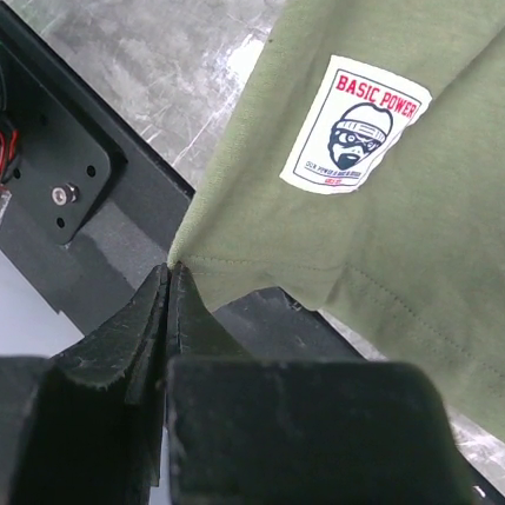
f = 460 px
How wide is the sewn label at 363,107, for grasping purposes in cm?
3.2 centimeters.
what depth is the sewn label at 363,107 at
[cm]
15.9 centimeters.
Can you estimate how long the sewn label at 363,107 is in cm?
4.6 centimeters.
